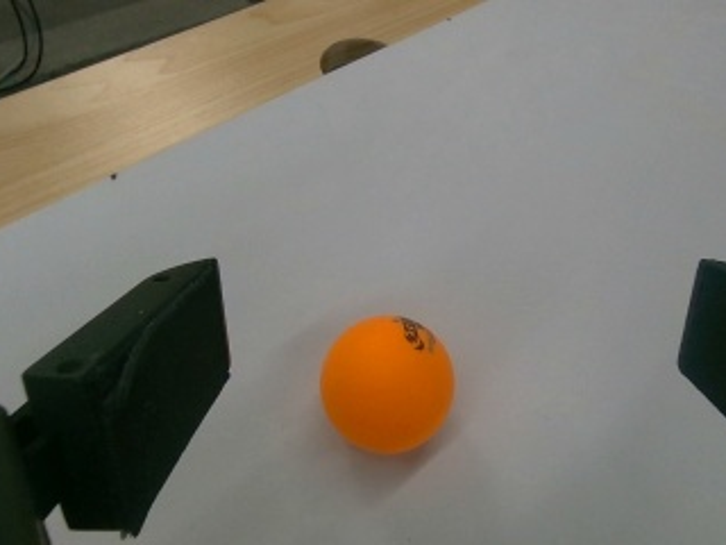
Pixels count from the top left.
Q: Looking at the picture, what's the actual width of the orange ball?
A: Around 39 millimeters.
Q: i need the depth for the orange ball
A: Around 136 millimeters.
